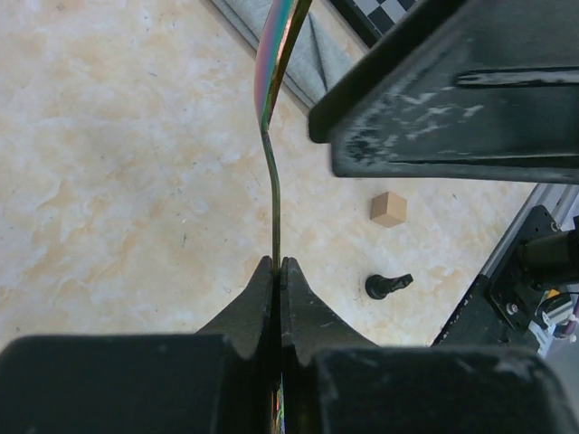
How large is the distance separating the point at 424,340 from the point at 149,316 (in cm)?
26.9

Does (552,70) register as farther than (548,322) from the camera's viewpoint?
No

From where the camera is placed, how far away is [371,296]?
37.3 cm

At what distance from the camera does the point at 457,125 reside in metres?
0.098

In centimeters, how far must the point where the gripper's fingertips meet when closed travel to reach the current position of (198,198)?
18.5

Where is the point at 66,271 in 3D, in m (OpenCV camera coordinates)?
(-0.150, 0.037, 0.256)

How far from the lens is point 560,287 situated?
0.507 meters

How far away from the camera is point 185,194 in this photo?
312mm

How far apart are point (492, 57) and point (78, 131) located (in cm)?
28.2

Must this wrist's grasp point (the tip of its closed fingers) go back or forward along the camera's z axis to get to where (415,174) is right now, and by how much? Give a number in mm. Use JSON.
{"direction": "back", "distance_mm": 45}

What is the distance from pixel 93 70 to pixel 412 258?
1.133 feet

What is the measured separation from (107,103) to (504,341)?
18.36 inches

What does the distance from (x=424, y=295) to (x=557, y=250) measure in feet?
0.590

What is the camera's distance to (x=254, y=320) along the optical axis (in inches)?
3.40

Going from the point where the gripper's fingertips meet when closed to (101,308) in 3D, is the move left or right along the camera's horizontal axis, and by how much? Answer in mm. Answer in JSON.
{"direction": "left", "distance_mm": 124}

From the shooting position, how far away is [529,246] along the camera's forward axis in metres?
0.485

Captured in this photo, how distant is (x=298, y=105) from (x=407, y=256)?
0.193m

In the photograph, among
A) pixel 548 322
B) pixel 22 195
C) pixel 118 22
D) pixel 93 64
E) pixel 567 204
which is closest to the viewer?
pixel 22 195

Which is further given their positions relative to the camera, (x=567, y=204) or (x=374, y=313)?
(x=567, y=204)

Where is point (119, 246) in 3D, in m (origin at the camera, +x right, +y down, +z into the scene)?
(-0.122, 0.021, 0.278)

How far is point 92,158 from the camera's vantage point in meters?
0.284

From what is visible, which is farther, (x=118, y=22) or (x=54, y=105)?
(x=118, y=22)

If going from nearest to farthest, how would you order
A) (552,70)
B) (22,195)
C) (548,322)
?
(552,70) → (22,195) → (548,322)

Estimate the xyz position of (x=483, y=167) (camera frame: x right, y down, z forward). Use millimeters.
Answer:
(50, -13, 101)

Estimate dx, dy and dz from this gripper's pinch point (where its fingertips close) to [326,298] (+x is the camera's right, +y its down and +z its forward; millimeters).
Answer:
(36, 54, 201)

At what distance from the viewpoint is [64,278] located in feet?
0.836

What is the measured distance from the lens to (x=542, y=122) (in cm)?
9.6
